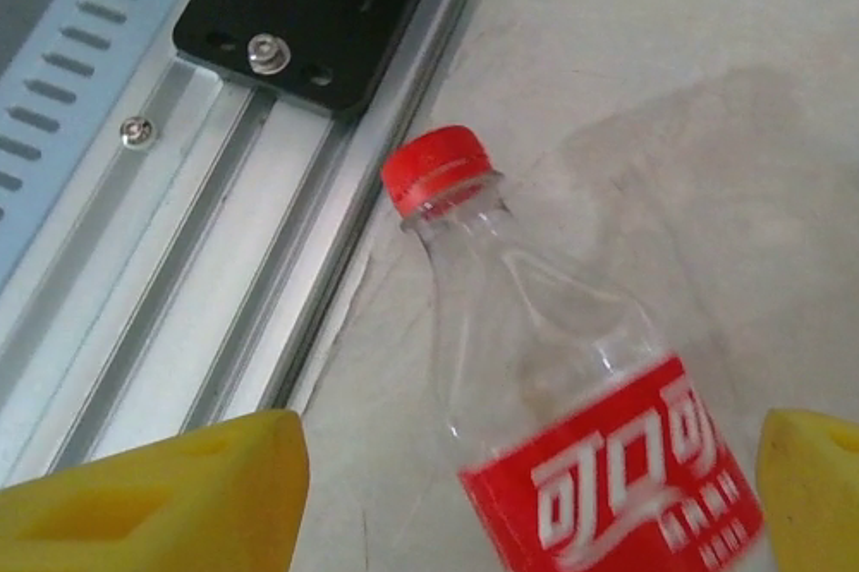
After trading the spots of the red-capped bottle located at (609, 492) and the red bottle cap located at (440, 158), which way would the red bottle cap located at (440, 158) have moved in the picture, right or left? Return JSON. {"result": "right"}
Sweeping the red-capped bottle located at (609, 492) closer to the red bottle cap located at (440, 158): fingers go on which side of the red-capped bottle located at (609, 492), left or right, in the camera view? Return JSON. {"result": "right"}
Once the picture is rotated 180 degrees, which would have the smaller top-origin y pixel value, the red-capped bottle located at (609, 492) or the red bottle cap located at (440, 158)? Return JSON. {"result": "the red-capped bottle"}
